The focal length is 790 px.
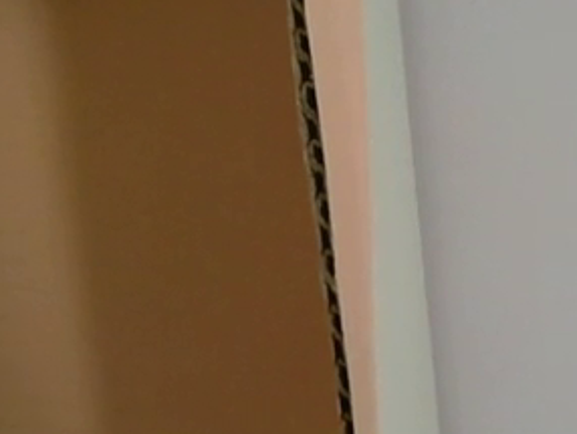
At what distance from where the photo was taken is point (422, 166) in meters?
0.531

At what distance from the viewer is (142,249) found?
158 millimetres

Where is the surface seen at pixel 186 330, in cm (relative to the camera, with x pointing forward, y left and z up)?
(15.5, 2.0, -2.2)

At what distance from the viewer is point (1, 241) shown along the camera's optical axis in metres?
0.171

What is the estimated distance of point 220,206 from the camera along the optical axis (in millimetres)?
152

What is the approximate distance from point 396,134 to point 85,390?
14.15 inches

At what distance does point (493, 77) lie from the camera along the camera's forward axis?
502 millimetres

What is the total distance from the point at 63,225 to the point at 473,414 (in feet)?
1.473

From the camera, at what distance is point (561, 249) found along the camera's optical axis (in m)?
0.503

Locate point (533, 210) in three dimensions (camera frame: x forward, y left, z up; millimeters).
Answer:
(507, -161, 4)

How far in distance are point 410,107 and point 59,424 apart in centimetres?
39.9

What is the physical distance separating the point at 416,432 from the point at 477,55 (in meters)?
0.249

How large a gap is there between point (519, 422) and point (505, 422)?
1.0cm

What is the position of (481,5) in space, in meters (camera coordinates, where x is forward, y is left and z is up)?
(0.497, -0.122, 0.133)

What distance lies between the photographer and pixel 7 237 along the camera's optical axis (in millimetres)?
171

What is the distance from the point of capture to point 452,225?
530 mm

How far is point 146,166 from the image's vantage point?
0.157 meters

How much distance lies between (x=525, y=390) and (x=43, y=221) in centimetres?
44.1
